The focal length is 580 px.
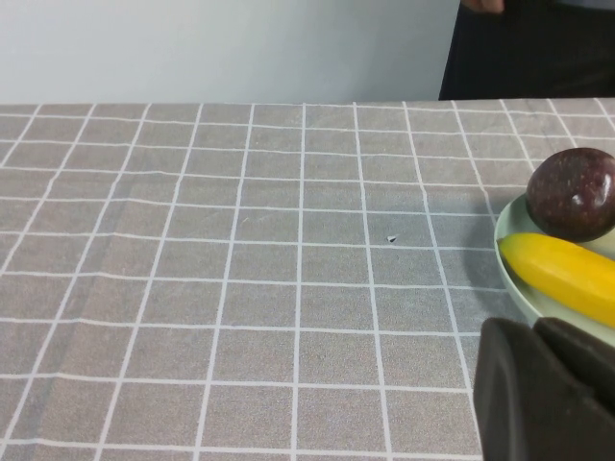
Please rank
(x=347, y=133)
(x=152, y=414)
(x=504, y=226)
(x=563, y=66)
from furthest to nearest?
(x=563, y=66) → (x=347, y=133) → (x=504, y=226) → (x=152, y=414)

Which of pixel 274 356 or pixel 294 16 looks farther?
pixel 294 16

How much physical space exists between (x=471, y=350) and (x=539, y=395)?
0.285 metres

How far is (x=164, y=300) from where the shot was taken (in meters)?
0.379

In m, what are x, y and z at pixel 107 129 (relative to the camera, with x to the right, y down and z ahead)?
(-0.178, -0.104, 0.531)

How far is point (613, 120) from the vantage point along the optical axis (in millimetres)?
570

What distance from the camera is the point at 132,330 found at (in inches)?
14.14

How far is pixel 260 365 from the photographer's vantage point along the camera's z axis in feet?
1.125

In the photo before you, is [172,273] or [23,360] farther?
[172,273]

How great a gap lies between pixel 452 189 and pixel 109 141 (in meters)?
0.299

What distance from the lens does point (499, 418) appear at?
7.8 centimetres

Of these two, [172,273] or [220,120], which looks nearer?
[172,273]

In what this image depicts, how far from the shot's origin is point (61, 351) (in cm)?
34.6

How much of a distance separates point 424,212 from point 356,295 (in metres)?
0.107

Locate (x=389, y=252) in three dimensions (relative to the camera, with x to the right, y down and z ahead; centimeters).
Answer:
(6.2, 0.6, 41.9)

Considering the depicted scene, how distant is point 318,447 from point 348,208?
0.202m

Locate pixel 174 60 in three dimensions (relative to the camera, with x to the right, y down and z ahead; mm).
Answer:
(-181, -257, 820)

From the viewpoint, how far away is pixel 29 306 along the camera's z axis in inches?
14.61

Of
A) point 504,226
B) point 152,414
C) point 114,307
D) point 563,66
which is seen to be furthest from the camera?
point 563,66

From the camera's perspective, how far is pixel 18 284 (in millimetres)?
385

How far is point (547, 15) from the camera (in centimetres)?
61.7

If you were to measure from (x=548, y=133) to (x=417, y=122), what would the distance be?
4.74 inches

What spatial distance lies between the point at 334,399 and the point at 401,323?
0.235ft
